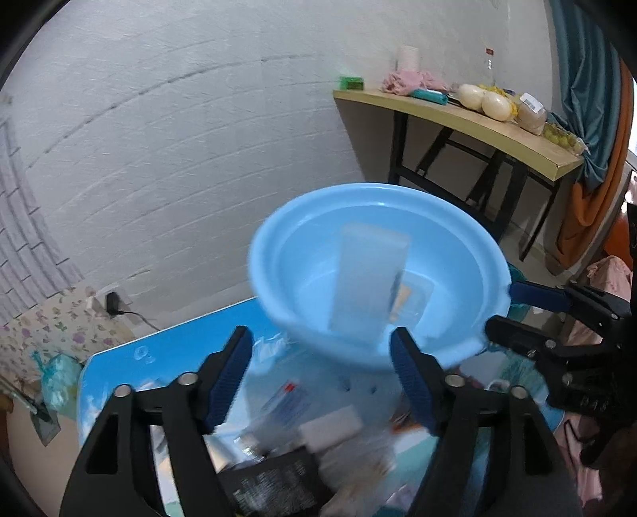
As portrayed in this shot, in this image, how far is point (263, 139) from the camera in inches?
22.30

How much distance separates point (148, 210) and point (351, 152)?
2.058ft

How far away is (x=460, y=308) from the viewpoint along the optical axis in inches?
9.23

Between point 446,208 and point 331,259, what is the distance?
0.16 m

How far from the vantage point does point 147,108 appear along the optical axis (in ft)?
1.18

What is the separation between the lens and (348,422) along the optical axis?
0.16 metres

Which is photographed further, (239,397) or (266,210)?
(266,210)

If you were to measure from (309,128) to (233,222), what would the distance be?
1.133 feet

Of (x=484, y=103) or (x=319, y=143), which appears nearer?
(x=484, y=103)

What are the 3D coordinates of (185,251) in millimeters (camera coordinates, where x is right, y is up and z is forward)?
(-402, 43, 651)

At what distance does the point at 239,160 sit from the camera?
0.57m

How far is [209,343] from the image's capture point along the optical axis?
0.25 m

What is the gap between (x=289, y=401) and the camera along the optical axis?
0.571 feet

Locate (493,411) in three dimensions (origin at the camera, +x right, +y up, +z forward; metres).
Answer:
(0.056, -0.047, 0.054)

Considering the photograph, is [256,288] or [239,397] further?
[239,397]

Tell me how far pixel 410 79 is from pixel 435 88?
0.327ft

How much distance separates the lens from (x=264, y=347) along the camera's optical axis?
25.0cm

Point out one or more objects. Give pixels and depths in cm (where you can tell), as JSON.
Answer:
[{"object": "dark box", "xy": [275, 481]}, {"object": "picture-printed table", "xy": [171, 346], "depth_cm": 24.8}, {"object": "light blue basin", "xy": [378, 190], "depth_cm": 30.8}, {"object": "frosted plastic box", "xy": [368, 282]}]
